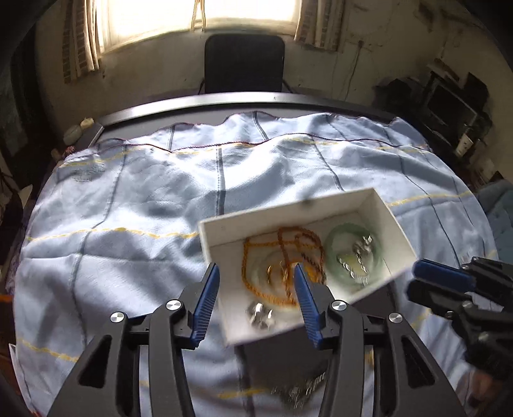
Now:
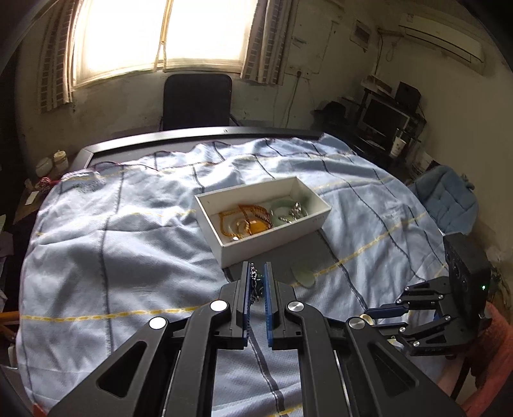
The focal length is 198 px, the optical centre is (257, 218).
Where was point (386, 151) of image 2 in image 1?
[451, 148]
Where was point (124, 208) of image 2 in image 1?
[116, 212]
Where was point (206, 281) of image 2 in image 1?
[205, 362]
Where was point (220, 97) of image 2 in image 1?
[271, 60]
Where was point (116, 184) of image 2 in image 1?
[115, 171]
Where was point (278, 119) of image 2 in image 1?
[337, 91]
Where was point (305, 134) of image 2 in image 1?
[373, 113]
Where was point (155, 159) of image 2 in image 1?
[171, 135]
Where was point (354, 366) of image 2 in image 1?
on the gripper
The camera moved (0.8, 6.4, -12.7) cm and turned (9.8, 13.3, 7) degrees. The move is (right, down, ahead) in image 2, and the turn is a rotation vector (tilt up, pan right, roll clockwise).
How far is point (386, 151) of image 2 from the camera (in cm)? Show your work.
Match in image 1: (451, 148)
Lens distortion: too large to triangulate
Depth ≈ 106.5 cm
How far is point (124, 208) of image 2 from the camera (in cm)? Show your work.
Match in image 1: (116, 212)
Lens distortion: too large to triangulate
Depth ≈ 28.2 cm
